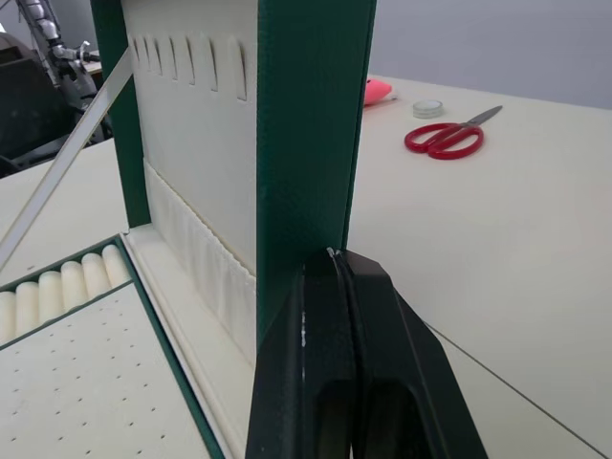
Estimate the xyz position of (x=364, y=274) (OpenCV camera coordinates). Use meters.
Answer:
(0.012, 0.009, 0.075)

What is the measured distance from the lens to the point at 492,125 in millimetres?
465

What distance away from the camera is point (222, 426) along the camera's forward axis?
0.132 m

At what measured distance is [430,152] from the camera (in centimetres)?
41.9

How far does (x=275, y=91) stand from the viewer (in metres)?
0.073

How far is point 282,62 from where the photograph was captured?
71 mm

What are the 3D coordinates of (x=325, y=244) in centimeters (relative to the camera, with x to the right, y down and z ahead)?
(0.5, 0.4, 9.3)

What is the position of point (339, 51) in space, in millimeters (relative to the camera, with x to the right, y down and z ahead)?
(7, -36, 75)

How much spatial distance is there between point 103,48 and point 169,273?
128 mm

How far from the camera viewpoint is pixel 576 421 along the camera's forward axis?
182 millimetres

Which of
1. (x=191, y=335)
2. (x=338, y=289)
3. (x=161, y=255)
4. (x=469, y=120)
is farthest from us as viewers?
(x=469, y=120)

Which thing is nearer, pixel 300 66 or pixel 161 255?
pixel 300 66

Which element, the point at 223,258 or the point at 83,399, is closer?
the point at 223,258

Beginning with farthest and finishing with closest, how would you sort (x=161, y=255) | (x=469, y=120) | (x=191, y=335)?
1. (x=469, y=120)
2. (x=161, y=255)
3. (x=191, y=335)

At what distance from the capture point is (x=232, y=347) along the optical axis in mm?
157

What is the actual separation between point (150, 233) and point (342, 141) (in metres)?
0.190

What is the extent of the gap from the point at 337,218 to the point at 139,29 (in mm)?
163

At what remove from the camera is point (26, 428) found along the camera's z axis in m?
0.165

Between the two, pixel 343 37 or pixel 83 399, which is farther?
pixel 83 399

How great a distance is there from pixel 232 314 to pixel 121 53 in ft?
0.532

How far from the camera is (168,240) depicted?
0.220 m

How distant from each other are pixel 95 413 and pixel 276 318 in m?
0.144

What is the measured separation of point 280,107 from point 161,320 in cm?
14.7
